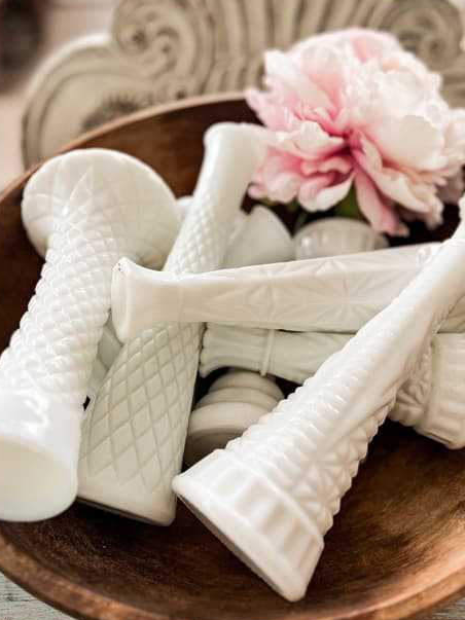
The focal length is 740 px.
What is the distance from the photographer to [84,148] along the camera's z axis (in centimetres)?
55

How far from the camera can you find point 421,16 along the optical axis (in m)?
0.77

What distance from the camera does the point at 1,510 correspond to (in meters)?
0.34

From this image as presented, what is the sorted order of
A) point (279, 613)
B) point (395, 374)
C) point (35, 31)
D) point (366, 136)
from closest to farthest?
point (279, 613) → point (395, 374) → point (366, 136) → point (35, 31)

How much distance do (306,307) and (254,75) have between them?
49cm

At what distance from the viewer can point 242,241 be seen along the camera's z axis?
500 millimetres

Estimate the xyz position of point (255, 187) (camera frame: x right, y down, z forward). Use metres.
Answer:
(0.02, -0.09, 0.52)

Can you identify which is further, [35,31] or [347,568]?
[35,31]

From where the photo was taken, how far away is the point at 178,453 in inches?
15.4

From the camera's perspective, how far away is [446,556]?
348mm

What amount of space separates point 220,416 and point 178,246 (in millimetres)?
114

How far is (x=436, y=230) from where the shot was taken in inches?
21.8

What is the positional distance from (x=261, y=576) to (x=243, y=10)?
2.09 ft

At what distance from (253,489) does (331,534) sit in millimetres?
90

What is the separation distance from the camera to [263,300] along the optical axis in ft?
1.38

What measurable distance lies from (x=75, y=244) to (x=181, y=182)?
0.63 feet

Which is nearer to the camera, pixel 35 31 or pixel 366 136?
pixel 366 136

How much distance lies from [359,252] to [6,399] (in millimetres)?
262

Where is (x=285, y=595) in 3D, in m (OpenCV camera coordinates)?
(0.02, 0.13, 0.33)

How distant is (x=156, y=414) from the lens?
39 cm

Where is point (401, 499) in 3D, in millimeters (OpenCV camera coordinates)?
(93, 104, 413)

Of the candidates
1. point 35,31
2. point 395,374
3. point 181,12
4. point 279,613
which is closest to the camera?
point 279,613

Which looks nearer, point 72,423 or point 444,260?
point 72,423
